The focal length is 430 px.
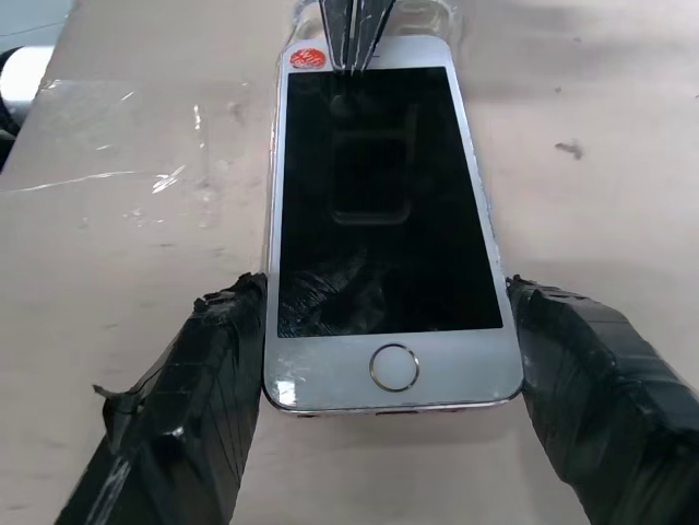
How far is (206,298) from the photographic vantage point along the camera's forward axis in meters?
0.087

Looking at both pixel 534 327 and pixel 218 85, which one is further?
pixel 218 85

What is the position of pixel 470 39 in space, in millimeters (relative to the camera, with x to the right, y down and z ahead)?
(47, -82, 159)

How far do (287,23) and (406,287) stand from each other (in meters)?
0.114

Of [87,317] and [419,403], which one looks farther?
[87,317]

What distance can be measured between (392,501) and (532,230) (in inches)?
3.21

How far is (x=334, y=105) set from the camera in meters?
0.126

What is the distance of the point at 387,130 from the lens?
123 mm

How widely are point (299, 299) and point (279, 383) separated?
20 millimetres

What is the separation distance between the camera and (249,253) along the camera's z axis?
0.397ft

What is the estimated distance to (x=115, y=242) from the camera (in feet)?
0.403

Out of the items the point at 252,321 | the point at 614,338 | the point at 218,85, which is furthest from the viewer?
the point at 218,85

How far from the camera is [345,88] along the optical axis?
5.04 inches

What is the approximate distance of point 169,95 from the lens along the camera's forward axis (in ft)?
0.479

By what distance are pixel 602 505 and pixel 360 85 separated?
0.115 metres

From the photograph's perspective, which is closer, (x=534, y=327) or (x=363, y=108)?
(x=534, y=327)

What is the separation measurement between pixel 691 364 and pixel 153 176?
6.18 inches

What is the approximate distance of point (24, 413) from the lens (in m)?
0.101

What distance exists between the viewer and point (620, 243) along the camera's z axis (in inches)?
4.82

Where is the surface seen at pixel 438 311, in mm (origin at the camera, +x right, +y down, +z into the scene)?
(21, 11, 96)

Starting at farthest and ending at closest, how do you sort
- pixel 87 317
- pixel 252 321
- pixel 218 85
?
pixel 218 85, pixel 87 317, pixel 252 321

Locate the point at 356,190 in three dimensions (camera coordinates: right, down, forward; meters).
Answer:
(0.003, -0.019, 0.114)

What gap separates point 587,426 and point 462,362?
0.090 feet
